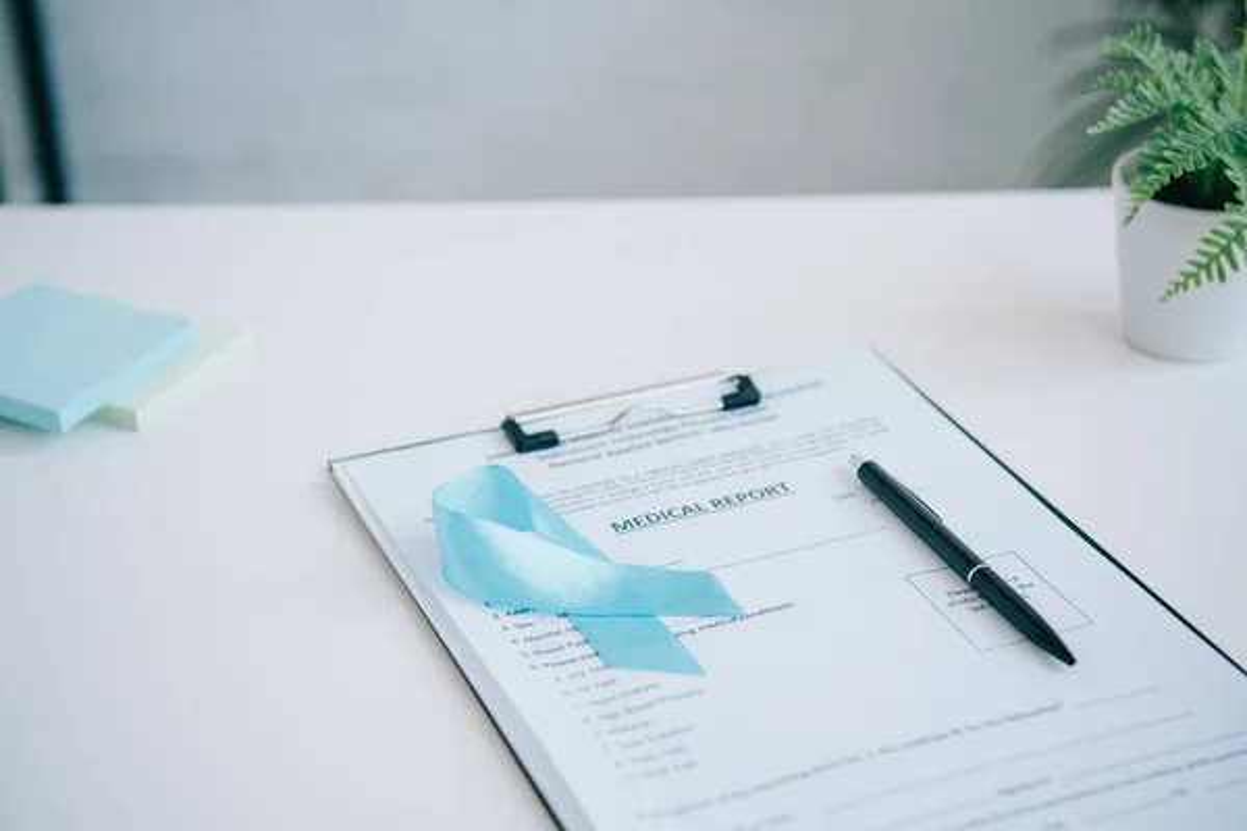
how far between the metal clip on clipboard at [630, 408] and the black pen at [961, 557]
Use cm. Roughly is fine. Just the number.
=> 17
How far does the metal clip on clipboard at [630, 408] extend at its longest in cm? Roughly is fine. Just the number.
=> 10
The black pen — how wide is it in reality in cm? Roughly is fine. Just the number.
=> 1
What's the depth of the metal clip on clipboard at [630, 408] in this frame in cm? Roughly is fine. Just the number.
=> 84
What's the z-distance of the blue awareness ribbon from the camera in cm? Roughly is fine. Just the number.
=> 73
